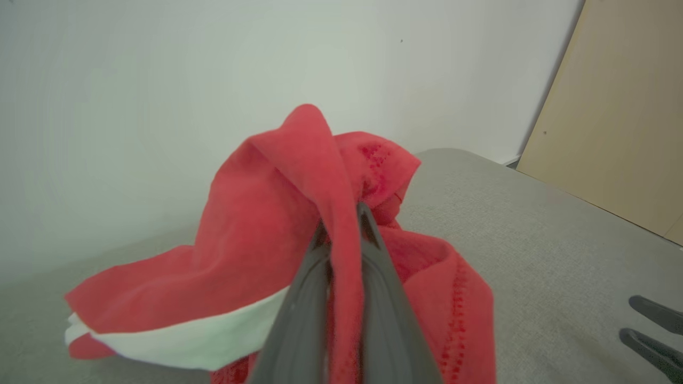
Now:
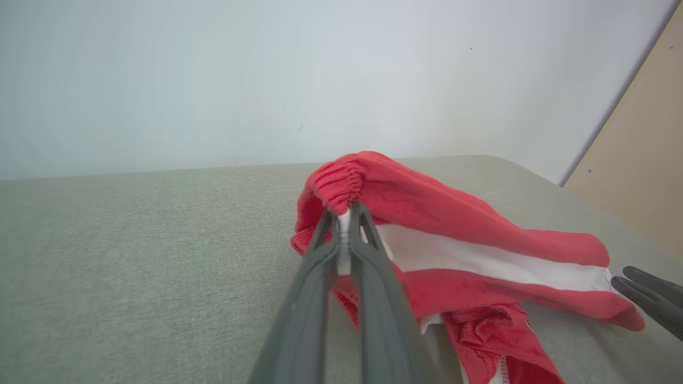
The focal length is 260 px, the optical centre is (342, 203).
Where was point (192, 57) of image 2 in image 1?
[87, 109]
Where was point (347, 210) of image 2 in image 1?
moved
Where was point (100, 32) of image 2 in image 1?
out of view
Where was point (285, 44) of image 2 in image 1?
[195, 75]
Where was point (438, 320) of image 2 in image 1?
out of view
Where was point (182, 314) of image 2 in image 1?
out of view
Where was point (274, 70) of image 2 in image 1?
[188, 106]
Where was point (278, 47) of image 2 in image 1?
[187, 80]
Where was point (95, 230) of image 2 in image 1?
out of view
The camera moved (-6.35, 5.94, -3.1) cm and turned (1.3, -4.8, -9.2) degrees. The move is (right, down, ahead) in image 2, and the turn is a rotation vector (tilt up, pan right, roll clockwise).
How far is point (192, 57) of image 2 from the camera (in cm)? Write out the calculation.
In image 1: (87, 109)
Lens distortion: too large to triangulate
Depth by eye ~ 41.1 cm
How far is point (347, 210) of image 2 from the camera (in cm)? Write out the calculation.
In image 1: it moved, so can't triangulate
Depth by eye ~ 10.2 cm
